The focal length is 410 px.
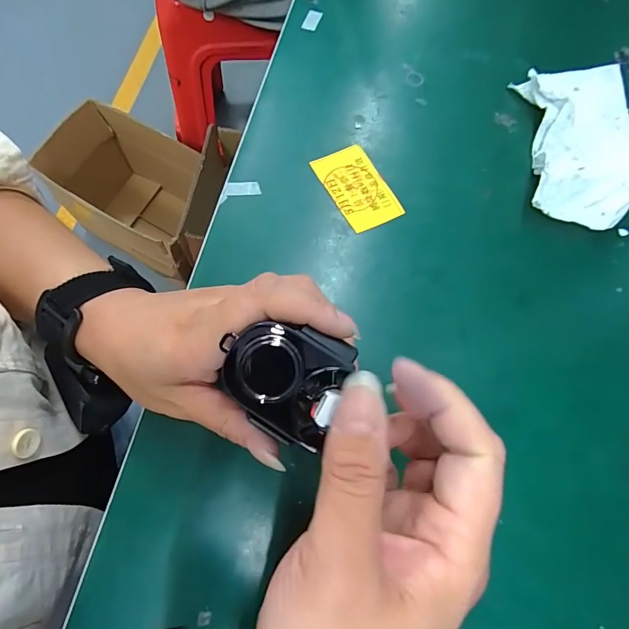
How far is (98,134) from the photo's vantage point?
3.210 ft

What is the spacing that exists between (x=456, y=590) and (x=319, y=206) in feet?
0.756

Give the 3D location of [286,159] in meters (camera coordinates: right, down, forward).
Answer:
(-0.023, -0.111, 0.297)

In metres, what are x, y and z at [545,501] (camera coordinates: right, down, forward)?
(0.129, 0.107, 0.240)

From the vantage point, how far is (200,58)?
771 mm

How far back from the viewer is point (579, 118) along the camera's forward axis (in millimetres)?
314

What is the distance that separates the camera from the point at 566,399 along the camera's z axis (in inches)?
10.23

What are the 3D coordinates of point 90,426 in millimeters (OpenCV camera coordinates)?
(-137, 68, 232)

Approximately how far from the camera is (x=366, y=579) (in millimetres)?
114

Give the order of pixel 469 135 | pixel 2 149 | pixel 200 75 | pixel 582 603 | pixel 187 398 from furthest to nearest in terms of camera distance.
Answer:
pixel 200 75 → pixel 469 135 → pixel 2 149 → pixel 582 603 → pixel 187 398

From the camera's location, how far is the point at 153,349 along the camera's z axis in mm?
179

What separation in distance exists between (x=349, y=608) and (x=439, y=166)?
11.22 inches

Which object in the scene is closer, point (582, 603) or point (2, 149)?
point (582, 603)

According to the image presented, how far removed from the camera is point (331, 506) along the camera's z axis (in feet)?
0.416

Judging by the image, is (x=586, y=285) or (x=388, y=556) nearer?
(x=388, y=556)

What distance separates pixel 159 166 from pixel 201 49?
0.367m

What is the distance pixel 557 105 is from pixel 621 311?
15.1 centimetres

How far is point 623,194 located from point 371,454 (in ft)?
0.883

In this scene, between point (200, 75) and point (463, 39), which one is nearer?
point (463, 39)

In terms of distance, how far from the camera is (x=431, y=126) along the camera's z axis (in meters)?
0.319

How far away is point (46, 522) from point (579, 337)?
33.5 cm

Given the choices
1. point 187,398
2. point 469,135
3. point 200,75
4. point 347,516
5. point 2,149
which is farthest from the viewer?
point 200,75

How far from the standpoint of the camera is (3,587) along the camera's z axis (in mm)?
167
